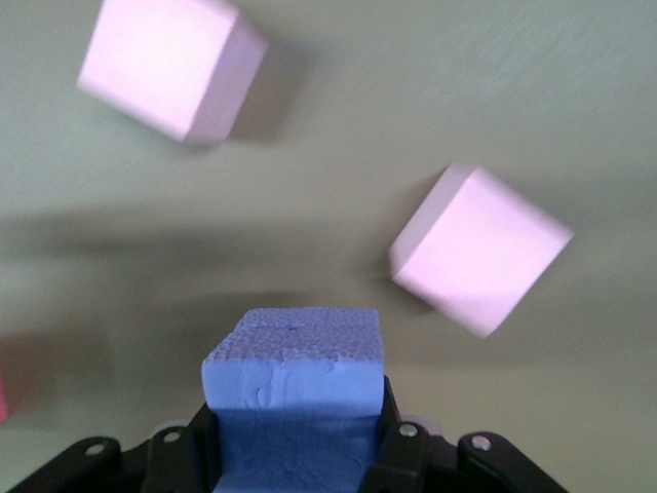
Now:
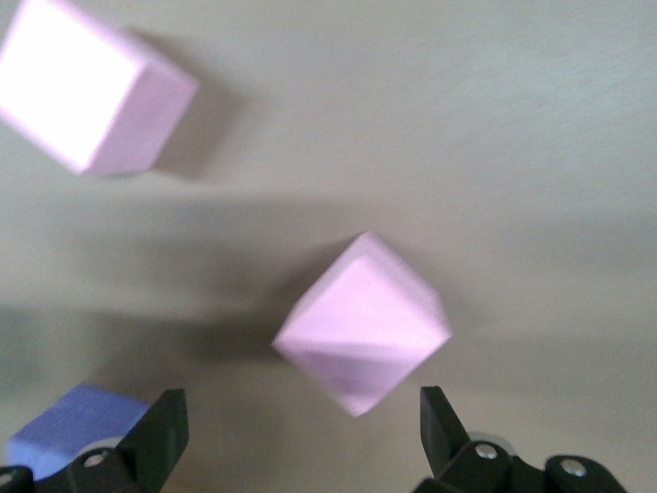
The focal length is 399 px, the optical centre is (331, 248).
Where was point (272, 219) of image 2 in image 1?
[355, 168]
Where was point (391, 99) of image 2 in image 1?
[461, 27]
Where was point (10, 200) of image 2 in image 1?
[89, 196]
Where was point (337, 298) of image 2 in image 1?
[455, 217]
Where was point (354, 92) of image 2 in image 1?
[423, 27]
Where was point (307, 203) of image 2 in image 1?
[389, 146]
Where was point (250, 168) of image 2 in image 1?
[328, 121]
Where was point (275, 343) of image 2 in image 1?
[371, 294]
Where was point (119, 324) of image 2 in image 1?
[210, 303]
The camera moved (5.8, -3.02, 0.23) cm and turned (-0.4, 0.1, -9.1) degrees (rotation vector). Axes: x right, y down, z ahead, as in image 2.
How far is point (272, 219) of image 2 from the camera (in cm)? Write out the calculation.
In image 1: (355, 168)
Lens distortion: small
Corrected for the turn = (355, 168) rotated by (0.4, -0.1, 9.1) degrees = (367, 170)
Shift in x = 367 - 272 = 95 px
Pixels from centre = 367 - 331 = 36 px
Depth = (focal length × move right - pixels from centre × move ahead) / shift = (399 × 5.8 - 36 × 0.23) / 95 = (2314.2 - 8.28) / 95 = 2305.92 / 95 = 24.3 cm
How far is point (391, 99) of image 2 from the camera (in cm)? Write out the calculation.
In image 1: (461, 27)
Lens distortion: small
Corrected for the turn = (461, 27) rotated by (0.4, -0.1, 9.1) degrees = (494, 47)
Shift in x = 494 - 391 = 103 px
Pixels from centre = 494 - 331 = 163 px
Depth = (focal length × move right - pixels from centre × move ahead) / shift = (399 × 5.8 - 163 × 0.23) / 103 = (2314.2 - 37.49) / 103 = 2276.71 / 103 = 22.1 cm
